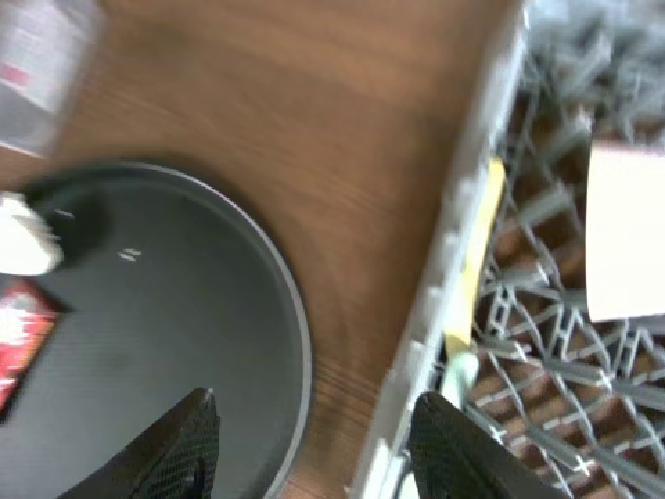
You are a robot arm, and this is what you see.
Q: Tell me the distance from the viewpoint to the spot at (662, 462).
A: Roughly 13.6 inches.
Q: depth of the spot at (430, 294)
A: 12.8 inches or so.
Q: How far away from the viewer does the spot at (405, 344) sit?
A: Close to 14.1 inches.
Q: What depth would a depth sensor at the camera report for the spot at (86, 230)?
A: Somewhere near 16.1 inches.
Q: how far away is the spot at (661, 58) from the camera in this shot
A: 14.4 inches or so.
Q: Could you estimate how far the spot at (369, 429) is from the camera?
A: Depth: 14.7 inches.
Q: what is distance of the spot at (624, 348) to the camera
A: It's roughly 14.1 inches from the lens.
